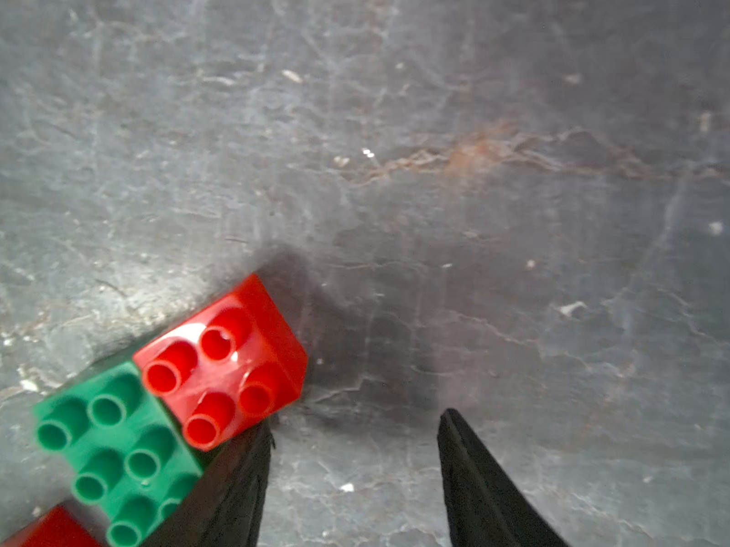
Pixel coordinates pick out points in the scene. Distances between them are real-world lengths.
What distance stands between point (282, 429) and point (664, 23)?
6.16 inches

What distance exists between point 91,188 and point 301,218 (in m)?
0.061

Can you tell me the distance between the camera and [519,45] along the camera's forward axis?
83 mm

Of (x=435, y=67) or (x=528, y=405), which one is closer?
(x=435, y=67)

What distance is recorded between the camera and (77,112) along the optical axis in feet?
0.259

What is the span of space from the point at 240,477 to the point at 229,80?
97 millimetres

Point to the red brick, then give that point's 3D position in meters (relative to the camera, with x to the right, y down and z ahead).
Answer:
[223,365], at (-0.036, 0.022, 0.077)

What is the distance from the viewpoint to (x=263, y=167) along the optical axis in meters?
0.085

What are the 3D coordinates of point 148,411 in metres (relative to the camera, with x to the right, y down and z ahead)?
(-0.057, 0.034, 0.079)

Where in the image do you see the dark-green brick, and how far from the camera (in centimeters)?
[119,436], 8.0 centimeters

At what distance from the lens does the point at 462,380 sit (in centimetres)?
10.4

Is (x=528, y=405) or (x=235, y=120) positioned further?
(x=528, y=405)

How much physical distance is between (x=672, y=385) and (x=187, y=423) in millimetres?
152

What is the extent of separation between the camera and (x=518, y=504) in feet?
0.212

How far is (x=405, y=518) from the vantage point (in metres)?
0.116

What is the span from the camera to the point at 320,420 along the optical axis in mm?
104

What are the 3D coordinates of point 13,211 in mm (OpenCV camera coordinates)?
(-102, -17, 84)

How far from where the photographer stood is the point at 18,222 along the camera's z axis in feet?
0.276
